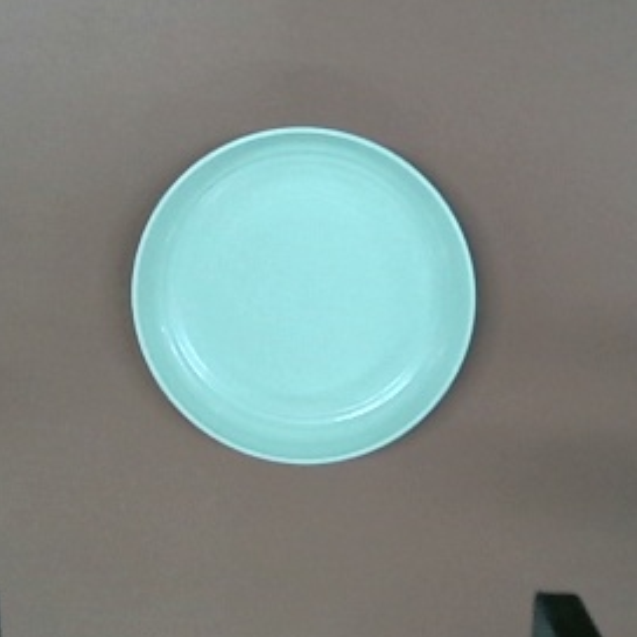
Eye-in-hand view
Input: Guess how far the blue plate is from the lens. Report lengths in cm. Format: JSON
Output: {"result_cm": 54}
Input: Let's figure out how wide the blue plate is. Report lengths in cm. Format: JSON
Output: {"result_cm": 20}
